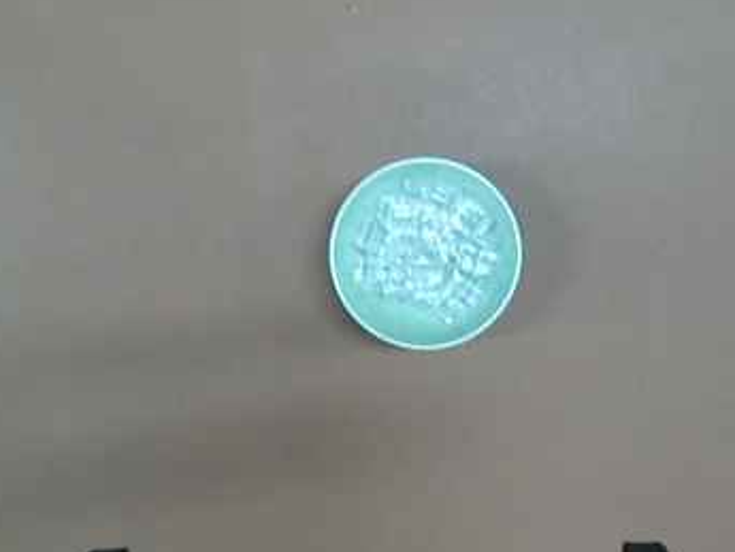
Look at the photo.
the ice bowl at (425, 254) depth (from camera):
60.5 cm
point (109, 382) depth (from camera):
65.2 cm
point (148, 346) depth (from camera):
64.7 cm
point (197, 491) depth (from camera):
65.8 cm
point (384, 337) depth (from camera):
59.2 cm
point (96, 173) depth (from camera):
63.4 cm
